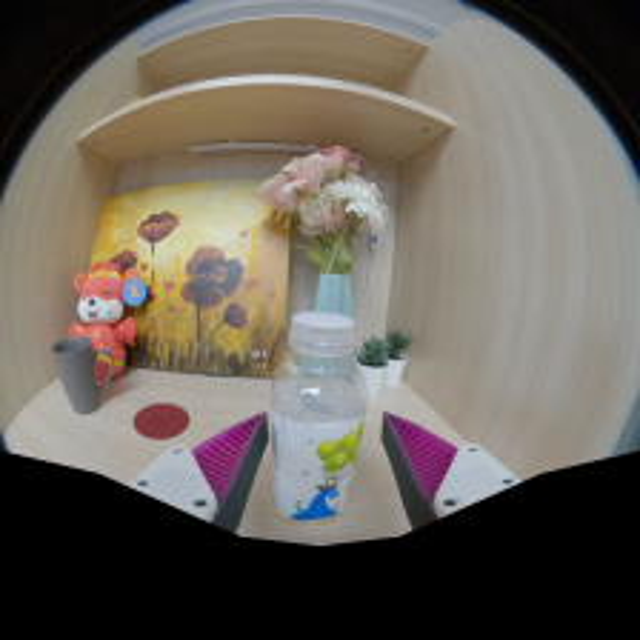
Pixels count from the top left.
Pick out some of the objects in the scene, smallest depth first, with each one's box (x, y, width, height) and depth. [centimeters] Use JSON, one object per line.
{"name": "clear plastic bottle", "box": [271, 311, 98, 212], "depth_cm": 13.6}
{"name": "red round coaster", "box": [134, 403, 55, 37], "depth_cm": 27.3}
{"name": "pink flower bouquet", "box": [260, 146, 129, 128], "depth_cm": 36.0}
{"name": "blue vase", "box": [311, 274, 43, 43], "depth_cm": 41.1}
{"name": "small potted succulent", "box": [357, 337, 32, 60], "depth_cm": 42.7}
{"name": "yellow flower painting", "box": [91, 180, 198, 197], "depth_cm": 43.7}
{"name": "small potted succulent", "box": [386, 329, 25, 57], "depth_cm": 46.1}

